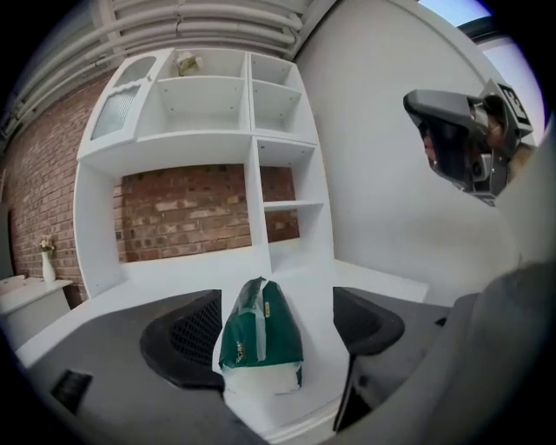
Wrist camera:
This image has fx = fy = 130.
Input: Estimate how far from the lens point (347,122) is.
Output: ~696 millimeters
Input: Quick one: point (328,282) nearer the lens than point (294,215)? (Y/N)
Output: Y
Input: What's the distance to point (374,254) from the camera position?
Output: ~671 millimeters
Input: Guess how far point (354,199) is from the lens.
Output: ~768 millimeters
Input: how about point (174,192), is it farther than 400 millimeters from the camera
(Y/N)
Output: Y
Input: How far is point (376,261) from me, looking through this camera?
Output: ~662 millimeters
